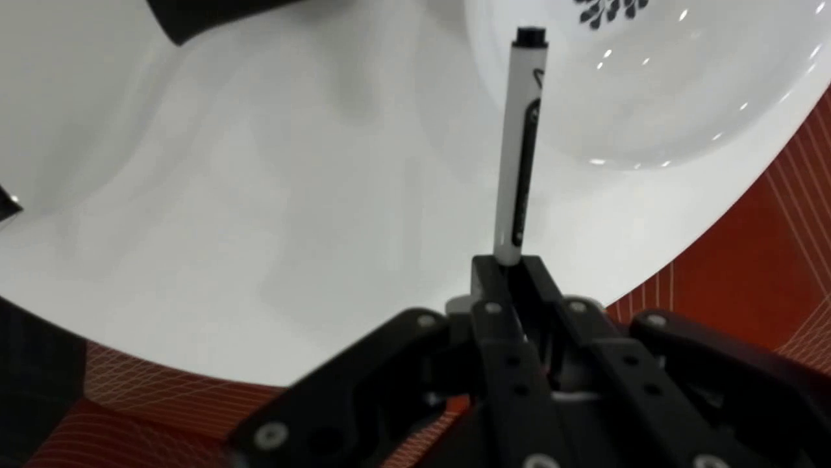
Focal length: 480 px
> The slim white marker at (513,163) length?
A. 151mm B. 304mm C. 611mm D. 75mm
D
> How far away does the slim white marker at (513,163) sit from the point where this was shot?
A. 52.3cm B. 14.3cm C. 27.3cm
B
